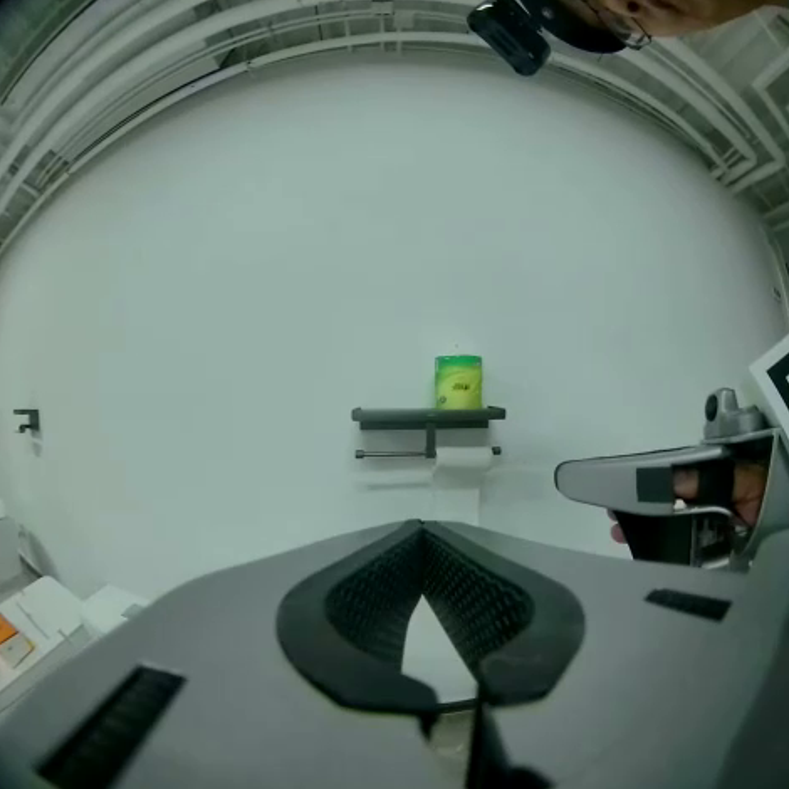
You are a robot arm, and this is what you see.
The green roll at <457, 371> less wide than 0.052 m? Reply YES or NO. NO
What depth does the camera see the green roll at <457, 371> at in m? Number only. 0.464
